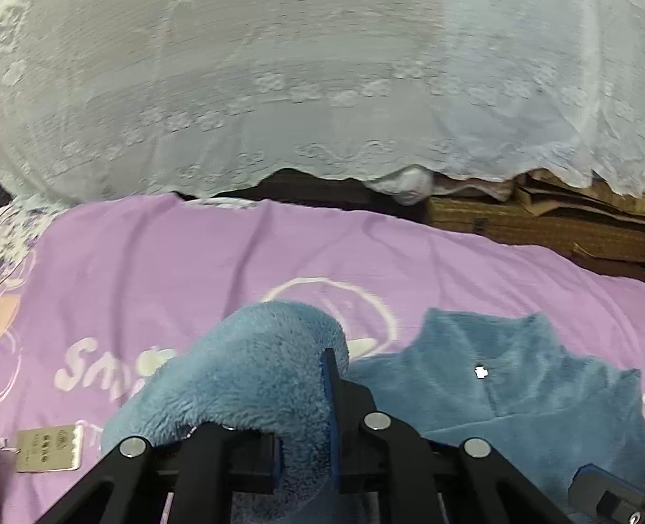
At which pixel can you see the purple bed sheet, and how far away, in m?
[149, 271], 0.368 m

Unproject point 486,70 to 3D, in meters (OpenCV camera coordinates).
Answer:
(0.251, -0.291, 0.382)

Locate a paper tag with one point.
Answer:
(46,450)

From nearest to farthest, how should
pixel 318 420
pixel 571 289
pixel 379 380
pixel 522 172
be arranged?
pixel 318 420 → pixel 379 380 → pixel 571 289 → pixel 522 172

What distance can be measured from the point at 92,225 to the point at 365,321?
473mm

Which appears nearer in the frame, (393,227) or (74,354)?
(74,354)

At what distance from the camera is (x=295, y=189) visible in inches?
22.01

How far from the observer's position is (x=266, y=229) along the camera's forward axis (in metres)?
0.432

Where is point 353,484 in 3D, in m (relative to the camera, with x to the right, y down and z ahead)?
(0.008, 0.050, 0.061)

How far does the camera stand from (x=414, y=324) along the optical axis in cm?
31.9

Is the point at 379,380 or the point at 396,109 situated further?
the point at 396,109

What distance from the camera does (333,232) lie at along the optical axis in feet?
1.387

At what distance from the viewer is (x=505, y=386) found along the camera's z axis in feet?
0.800

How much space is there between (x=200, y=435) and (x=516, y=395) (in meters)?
0.278

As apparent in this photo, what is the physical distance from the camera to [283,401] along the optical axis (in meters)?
0.078

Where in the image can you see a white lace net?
(307, 66)

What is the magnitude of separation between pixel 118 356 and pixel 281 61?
1.540 feet

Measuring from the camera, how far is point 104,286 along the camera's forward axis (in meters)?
0.346

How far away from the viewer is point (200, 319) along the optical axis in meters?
0.319

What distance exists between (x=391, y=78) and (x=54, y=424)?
24.00 inches
